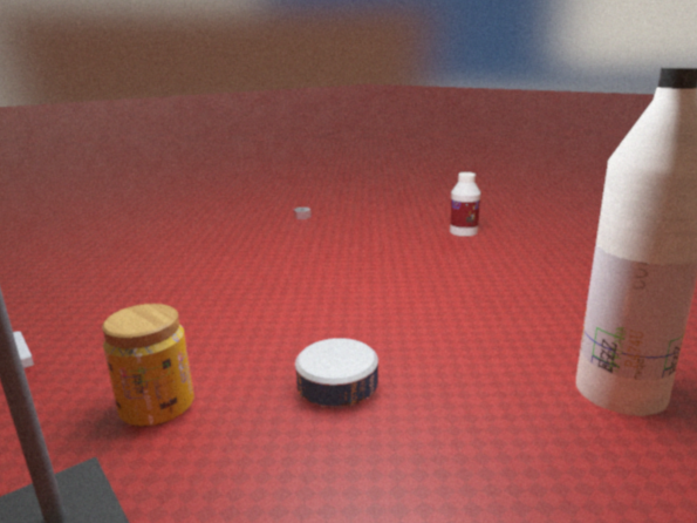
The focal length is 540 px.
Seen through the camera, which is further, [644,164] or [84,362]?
[84,362]

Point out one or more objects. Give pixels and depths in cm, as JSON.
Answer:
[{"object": "can", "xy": [336, 373], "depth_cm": 52.4}, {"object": "jar", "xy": [148, 364], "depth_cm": 48.6}, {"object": "bottle", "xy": [465, 206], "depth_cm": 100.1}]

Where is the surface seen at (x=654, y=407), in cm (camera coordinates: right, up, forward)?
(29.2, -14.0, 49.7)

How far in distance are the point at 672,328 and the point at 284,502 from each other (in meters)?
0.368

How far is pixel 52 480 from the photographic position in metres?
0.379

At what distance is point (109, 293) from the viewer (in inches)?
31.95

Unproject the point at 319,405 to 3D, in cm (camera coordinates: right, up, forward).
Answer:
(-2.8, -14.2, 52.7)

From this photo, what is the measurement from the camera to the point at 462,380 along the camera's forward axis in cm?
56.6

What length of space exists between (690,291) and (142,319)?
1.625 ft

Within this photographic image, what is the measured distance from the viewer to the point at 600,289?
491mm

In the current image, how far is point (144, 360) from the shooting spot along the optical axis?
0.484m

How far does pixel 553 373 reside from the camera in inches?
22.50

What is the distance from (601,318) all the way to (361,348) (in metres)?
0.239

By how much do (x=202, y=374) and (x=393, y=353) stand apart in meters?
0.215

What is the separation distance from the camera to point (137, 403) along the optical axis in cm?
49.8

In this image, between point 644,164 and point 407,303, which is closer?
point 644,164

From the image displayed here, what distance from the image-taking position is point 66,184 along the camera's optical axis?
5.032 feet

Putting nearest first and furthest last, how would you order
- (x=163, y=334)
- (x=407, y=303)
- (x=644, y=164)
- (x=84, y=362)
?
(x=644, y=164)
(x=163, y=334)
(x=84, y=362)
(x=407, y=303)
